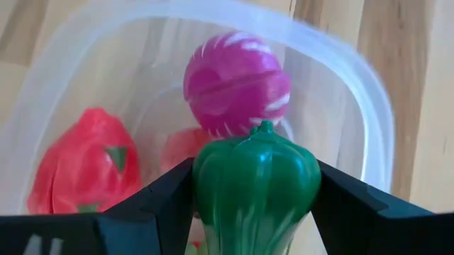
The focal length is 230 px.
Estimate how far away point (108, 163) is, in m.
0.11
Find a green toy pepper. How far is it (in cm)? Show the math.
Location: (257, 176)
Endpoints: (195, 187), (318, 187)
Apparent span = 318 - 195 = 123 px
True span ≈ 4.3 cm
Distance = focal length × true span / apparent span = 230 × 4.3 / 123 = 8.0 cm
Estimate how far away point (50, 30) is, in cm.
18.2
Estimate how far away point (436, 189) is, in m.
0.15
